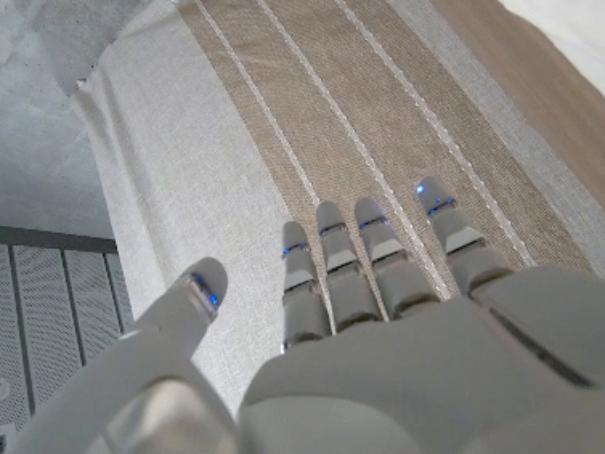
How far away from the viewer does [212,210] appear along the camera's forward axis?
28.88 inches

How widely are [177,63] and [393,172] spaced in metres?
0.60

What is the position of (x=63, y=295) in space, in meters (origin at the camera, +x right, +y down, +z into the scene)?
(-0.967, 0.257, 1.404)

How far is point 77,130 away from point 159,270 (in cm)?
73.7

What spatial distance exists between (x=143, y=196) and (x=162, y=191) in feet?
0.21

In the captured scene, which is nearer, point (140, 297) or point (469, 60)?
point (469, 60)

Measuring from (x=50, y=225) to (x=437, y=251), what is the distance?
1612mm

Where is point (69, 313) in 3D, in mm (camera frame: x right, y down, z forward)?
(-928, 318, 1383)

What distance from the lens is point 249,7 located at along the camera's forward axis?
30.45 inches

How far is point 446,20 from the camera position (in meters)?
0.56

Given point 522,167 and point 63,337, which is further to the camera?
point 63,337

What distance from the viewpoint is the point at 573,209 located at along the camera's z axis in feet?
1.50

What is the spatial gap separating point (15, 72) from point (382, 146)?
1.05 m

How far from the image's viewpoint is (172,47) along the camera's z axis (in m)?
0.88

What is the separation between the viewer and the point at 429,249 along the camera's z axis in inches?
20.54

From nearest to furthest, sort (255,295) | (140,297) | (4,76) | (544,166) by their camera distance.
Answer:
(544,166)
(255,295)
(140,297)
(4,76)

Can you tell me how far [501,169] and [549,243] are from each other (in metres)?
0.11

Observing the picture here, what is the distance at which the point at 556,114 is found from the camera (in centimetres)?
40.9

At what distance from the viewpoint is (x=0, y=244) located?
52.17 inches

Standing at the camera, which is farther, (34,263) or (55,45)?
(34,263)

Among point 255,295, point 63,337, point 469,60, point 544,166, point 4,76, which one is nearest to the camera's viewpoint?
point 544,166

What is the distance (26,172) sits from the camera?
1.24m

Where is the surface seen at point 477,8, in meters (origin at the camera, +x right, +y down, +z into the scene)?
(0.206, -0.237, 0.435)
